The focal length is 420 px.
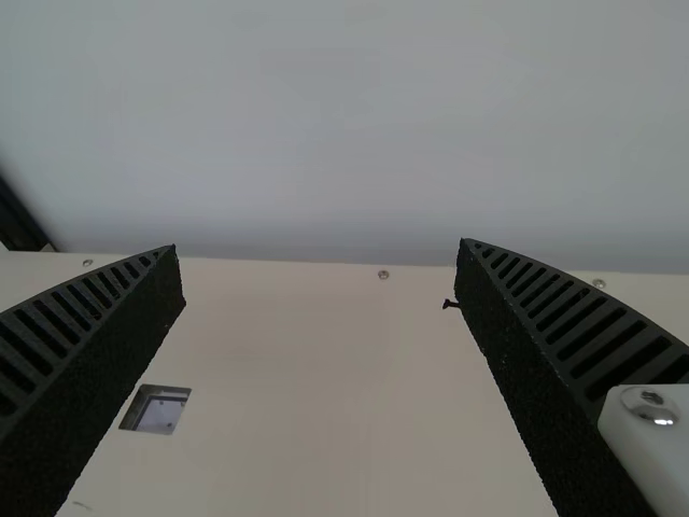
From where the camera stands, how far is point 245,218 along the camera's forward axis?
62.3 centimetres

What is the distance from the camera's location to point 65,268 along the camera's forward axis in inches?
25.08

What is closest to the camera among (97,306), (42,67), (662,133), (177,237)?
(97,306)

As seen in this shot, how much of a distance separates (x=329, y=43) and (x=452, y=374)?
37.5 cm

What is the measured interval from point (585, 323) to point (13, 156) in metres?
0.776

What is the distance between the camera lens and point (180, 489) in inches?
15.16

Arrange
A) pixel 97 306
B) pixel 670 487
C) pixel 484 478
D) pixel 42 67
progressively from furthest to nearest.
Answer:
pixel 42 67 > pixel 484 478 > pixel 97 306 > pixel 670 487

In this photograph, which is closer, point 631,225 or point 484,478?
point 484,478

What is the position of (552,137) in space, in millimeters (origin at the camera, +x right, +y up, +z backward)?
(240, 140, -486)

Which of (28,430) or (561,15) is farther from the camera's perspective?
(561,15)

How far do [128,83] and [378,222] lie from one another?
14.25 inches

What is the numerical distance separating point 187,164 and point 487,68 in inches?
15.64

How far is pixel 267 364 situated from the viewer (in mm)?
477

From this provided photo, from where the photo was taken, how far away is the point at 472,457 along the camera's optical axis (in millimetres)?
383

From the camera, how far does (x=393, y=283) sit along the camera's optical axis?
55.0cm

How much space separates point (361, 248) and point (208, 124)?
26.7 centimetres

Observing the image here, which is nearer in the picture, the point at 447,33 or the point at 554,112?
the point at 447,33

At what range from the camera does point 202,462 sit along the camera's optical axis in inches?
15.80

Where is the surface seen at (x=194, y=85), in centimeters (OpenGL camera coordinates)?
(-18.1, 20.7, -50.3)

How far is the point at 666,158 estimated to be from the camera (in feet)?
1.582

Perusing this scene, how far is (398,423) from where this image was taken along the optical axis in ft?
1.351

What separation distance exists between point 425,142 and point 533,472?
36.4 centimetres

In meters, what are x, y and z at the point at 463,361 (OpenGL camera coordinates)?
(0.127, -0.111, -0.456)
